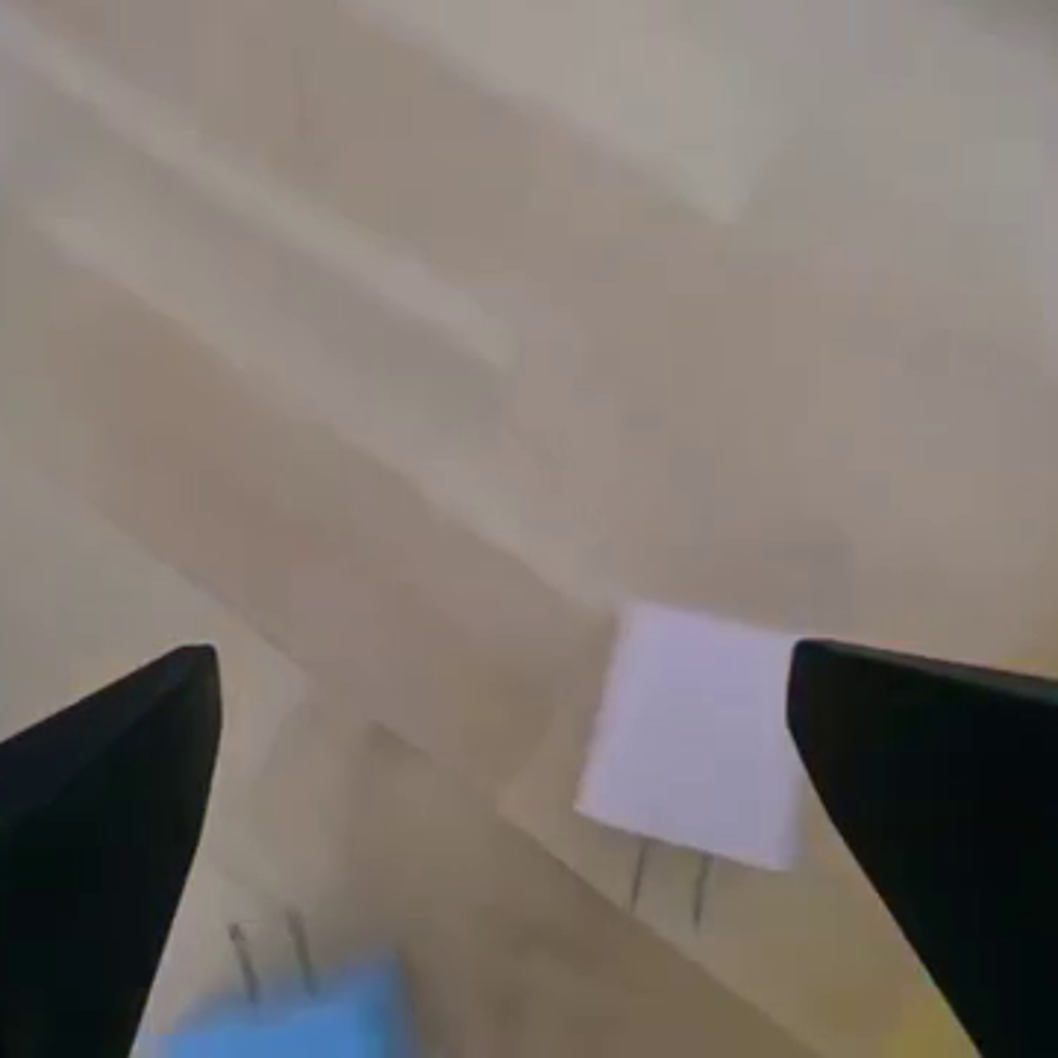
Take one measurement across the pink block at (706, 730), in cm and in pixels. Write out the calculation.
Physical size: about 4.2 cm
Opposite edges: (681, 843), (732, 623)
Apparent size = sqrt((732 - 681)^2 + (843 - 623)^2) = 226 px
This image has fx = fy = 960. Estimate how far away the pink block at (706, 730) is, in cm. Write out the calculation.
Depth = focal length * physical size / apparent size = 960 * 4.2 / 226 = 17.8 cm
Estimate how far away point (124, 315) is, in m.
0.240
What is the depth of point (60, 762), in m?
0.074
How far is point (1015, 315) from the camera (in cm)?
20.5
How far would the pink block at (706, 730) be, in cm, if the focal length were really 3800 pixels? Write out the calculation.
Depth = focal length * physical size / apparent size = 3800 * 4.2 / 226 = 70.6 cm
